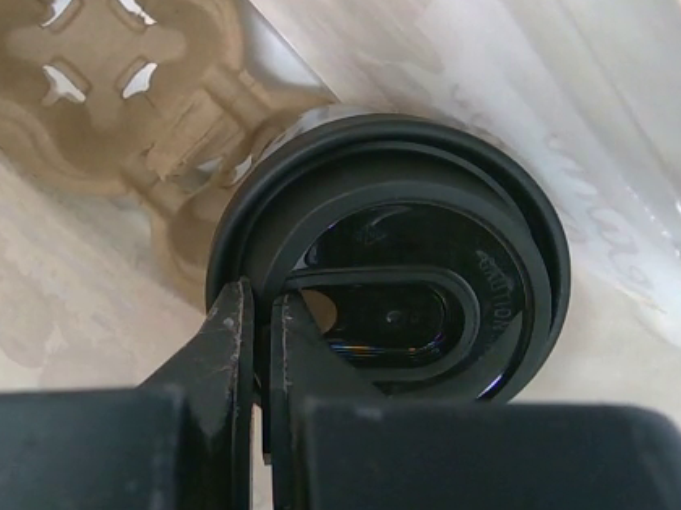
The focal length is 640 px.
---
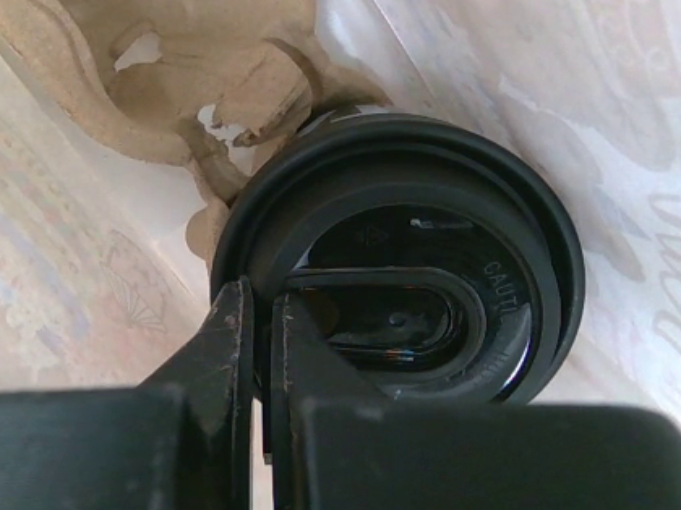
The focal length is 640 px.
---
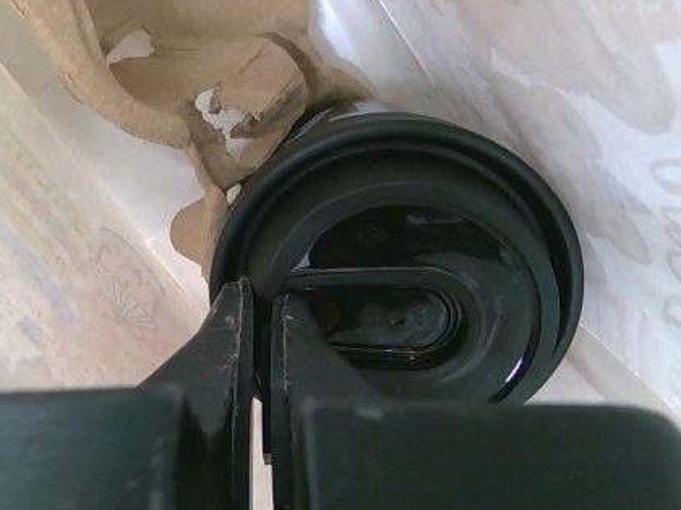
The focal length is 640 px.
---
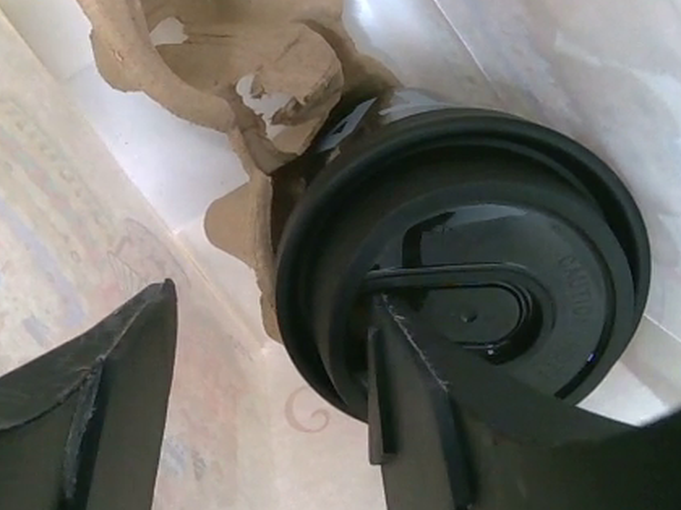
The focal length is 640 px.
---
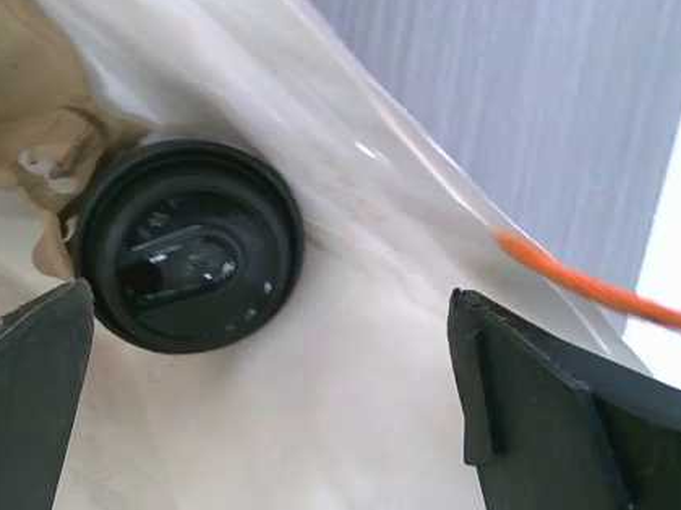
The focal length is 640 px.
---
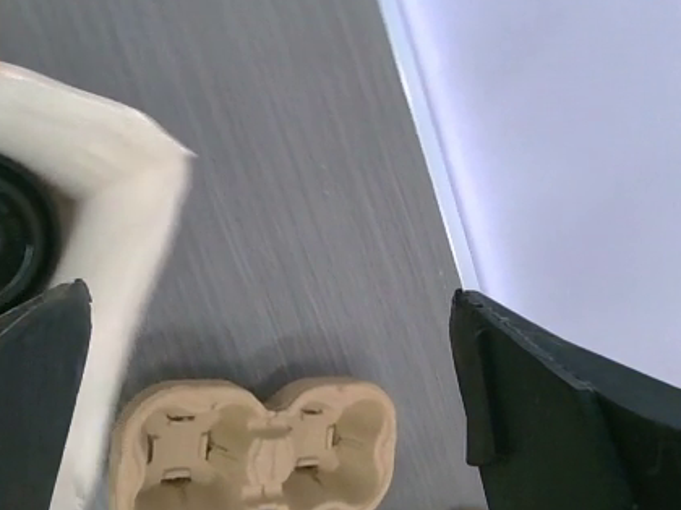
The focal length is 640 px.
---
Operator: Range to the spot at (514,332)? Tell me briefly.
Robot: About 115 millimetres.
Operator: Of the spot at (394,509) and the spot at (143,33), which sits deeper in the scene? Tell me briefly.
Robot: the spot at (394,509)
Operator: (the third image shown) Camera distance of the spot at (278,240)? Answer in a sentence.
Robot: The depth is 141 millimetres.
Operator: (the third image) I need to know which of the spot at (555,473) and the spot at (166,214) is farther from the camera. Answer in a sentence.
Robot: The spot at (166,214) is the farther one.
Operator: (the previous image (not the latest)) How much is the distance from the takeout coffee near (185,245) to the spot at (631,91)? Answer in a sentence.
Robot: That's roughly 363 millimetres.
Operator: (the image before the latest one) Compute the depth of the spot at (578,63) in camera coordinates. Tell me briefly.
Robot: 432 millimetres or so.
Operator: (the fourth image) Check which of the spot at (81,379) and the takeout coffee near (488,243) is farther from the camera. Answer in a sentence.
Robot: The takeout coffee near (488,243) is deeper.
